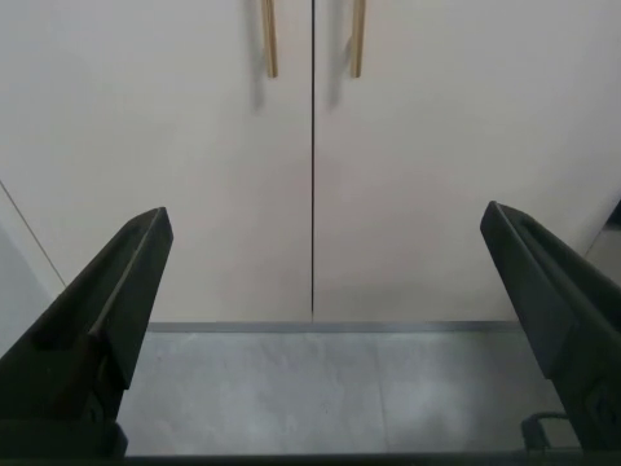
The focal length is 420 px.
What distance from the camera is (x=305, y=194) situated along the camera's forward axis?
0.511 meters

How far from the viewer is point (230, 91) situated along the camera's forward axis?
417mm

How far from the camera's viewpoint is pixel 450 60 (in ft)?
1.337

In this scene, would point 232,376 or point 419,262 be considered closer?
point 419,262

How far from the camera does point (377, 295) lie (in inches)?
25.59

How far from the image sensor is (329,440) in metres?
0.660

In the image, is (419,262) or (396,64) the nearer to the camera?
(396,64)

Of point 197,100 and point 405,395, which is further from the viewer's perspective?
point 405,395

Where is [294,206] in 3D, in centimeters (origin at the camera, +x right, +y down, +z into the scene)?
(-2.2, -3.3, 52.2)

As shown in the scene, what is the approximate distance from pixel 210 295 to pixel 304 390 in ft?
0.774

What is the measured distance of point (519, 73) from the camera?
42.1cm

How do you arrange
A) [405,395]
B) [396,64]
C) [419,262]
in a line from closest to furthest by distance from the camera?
[396,64] < [419,262] < [405,395]

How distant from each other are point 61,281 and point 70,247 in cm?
7.9

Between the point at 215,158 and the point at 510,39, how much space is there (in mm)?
318

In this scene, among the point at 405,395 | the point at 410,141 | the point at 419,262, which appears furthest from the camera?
the point at 405,395

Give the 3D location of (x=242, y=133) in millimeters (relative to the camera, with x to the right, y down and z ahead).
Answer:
(-74, -106, 450)

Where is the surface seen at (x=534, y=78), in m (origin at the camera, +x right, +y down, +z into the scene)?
(0.223, -0.154, 0.425)

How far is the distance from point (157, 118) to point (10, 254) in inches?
12.11

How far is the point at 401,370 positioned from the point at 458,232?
0.988 feet

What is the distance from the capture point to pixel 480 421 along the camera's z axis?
0.685 m

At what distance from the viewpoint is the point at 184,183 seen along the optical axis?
0.490 meters

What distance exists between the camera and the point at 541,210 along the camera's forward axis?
0.545 meters

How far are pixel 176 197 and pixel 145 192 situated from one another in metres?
0.036
